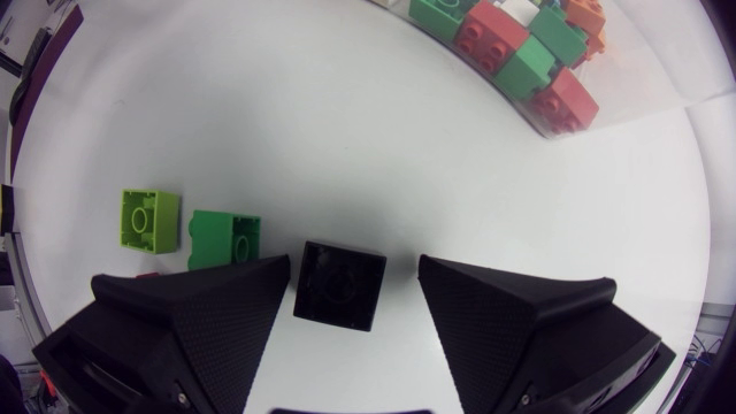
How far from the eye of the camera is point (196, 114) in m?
0.128

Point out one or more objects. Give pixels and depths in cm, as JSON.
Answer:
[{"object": "lime green brick", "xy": [151, 219], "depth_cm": 10.4}, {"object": "dark green brick", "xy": [227, 240], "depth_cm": 8.9}, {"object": "black brick", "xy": [339, 283], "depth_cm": 9.7}]

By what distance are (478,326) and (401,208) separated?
0.226 ft

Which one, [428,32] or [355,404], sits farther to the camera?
[428,32]

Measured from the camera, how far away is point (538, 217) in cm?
12.1

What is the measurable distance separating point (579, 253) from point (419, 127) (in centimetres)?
13.1

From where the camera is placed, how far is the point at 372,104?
0.128 meters

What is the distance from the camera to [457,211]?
4.80 inches

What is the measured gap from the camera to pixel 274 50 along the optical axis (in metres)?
0.133

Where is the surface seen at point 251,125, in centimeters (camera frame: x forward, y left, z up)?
(12.7, 5.6, 3.6)

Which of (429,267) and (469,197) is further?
(469,197)

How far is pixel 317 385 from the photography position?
0.361 ft

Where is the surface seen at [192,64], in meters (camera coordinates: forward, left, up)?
(0.133, 0.110, 0.086)

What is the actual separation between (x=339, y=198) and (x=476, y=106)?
9.0cm

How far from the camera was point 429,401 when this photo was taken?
0.355ft

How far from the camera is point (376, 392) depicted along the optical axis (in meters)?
0.110

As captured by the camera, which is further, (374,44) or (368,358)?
(374,44)

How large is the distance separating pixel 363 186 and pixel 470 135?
63 mm
